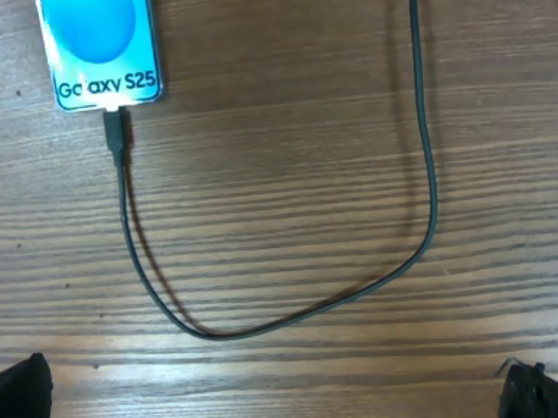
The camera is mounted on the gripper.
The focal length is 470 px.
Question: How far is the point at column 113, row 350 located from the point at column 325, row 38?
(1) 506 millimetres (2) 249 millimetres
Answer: (2)

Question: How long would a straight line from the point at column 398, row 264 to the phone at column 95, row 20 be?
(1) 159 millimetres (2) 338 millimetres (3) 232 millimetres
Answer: (3)

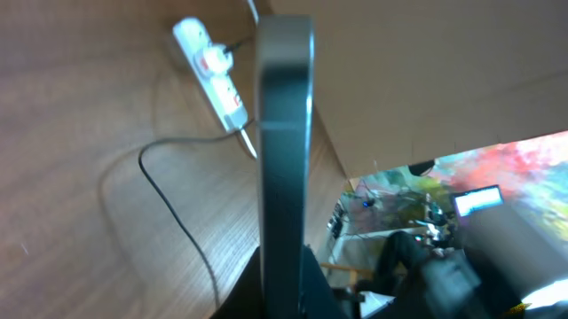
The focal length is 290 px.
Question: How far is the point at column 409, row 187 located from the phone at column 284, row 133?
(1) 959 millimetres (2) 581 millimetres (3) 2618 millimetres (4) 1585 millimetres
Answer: (3)

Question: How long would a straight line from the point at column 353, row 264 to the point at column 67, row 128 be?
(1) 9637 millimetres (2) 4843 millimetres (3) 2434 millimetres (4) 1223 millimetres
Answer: (3)

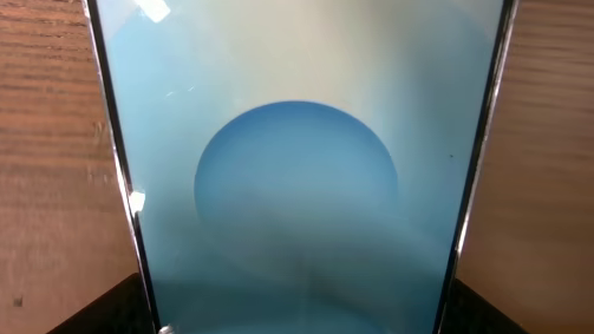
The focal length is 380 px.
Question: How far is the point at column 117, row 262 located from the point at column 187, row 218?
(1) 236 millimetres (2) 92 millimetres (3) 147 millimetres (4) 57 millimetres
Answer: (4)

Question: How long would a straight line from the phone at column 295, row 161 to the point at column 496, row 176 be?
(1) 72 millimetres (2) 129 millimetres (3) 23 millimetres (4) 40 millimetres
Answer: (1)

